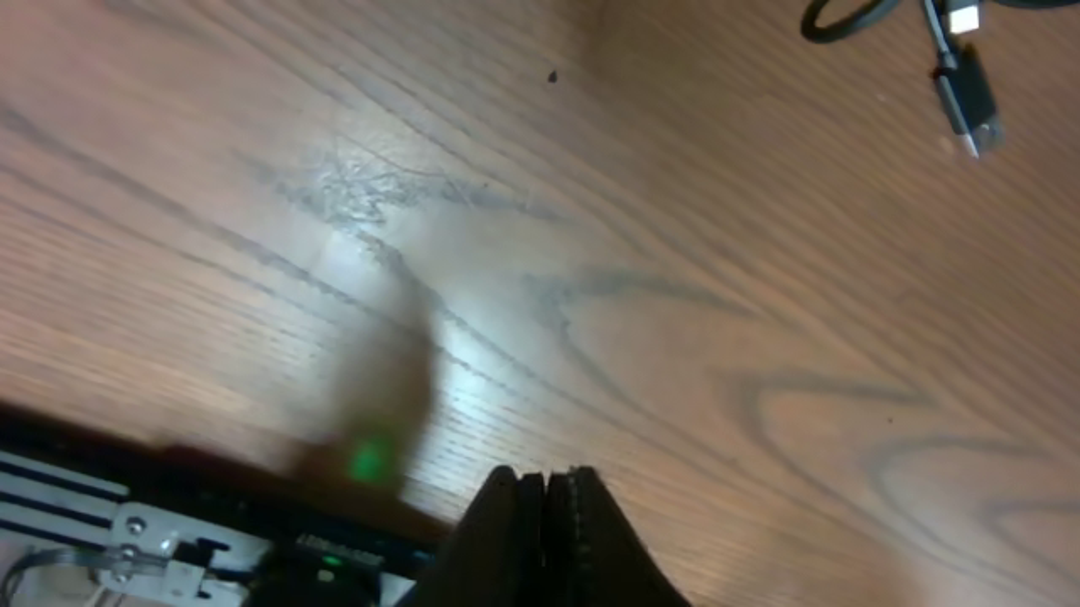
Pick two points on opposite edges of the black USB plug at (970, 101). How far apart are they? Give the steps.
True span ~ 1.7 cm
Edges: (946, 111), (990, 94)
Apparent span = sqrt((990 - 946)**2 + (111 - 94)**2) = 47 px
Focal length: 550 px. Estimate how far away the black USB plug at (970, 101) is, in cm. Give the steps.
Depth = focal length * true span / apparent span = 550 * 1.7 / 47 = 19.9 cm
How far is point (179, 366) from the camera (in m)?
0.251
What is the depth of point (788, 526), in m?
0.320
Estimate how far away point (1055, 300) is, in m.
0.257
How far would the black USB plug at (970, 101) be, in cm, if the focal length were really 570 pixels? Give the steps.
Depth = focal length * true span / apparent span = 570 * 1.7 / 47 = 20.6 cm
